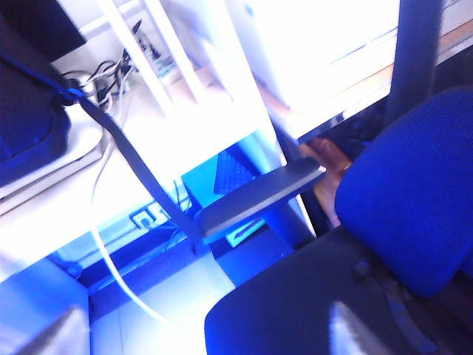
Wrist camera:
What does the armrest at (253, 199) measure lengthwise in cm? Just the number.
Answer: 24.4
Depth reading at the armrest at (253, 199) in cm? Just the number.
Answer: 60.2
